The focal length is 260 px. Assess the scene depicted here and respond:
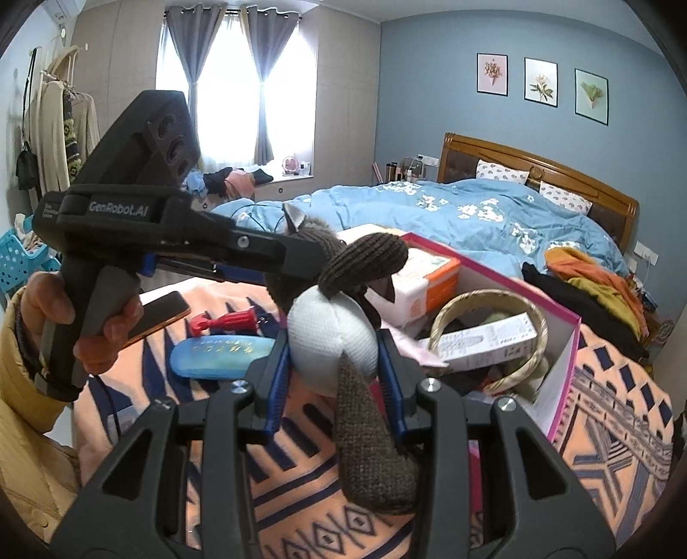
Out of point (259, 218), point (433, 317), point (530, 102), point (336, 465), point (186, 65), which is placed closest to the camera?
point (336, 465)

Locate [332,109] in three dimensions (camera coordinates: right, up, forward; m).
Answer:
(-0.001, 1.601, 2.319)

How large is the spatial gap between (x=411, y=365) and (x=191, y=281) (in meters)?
0.47

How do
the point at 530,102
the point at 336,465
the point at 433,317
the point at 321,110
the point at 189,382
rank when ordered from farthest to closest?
the point at 321,110, the point at 530,102, the point at 433,317, the point at 189,382, the point at 336,465

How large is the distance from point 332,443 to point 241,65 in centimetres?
274.0

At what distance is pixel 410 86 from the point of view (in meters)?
2.13

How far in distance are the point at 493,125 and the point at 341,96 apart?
4.977 ft

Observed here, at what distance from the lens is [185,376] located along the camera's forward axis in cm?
26.8

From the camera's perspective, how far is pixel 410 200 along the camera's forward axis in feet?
4.53

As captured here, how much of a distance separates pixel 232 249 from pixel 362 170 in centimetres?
300.2

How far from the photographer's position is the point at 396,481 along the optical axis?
5.4cm

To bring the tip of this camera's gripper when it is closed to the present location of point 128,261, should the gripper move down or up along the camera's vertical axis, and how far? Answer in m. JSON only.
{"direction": "up", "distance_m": 0.041}

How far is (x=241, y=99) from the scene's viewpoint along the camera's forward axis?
6.530 feet

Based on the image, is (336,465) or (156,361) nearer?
(336,465)

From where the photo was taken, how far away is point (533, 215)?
3.870 ft

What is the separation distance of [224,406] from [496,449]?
80 mm

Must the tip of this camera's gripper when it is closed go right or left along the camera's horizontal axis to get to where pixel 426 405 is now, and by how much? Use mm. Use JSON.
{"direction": "right", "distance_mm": 28}

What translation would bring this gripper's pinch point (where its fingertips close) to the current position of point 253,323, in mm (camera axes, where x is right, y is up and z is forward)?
(-108, -36, 209)

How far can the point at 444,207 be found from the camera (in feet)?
4.42

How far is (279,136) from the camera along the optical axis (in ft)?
7.72

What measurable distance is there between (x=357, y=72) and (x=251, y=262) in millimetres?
2987

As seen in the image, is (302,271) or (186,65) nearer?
(302,271)

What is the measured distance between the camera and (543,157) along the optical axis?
1391 millimetres

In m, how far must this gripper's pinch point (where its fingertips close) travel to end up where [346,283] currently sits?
0.04

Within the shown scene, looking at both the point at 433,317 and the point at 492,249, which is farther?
the point at 492,249

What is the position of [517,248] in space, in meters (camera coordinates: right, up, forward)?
(0.790, 0.086, 0.928)

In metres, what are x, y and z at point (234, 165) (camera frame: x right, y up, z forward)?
(-0.951, 0.991, 2.279)
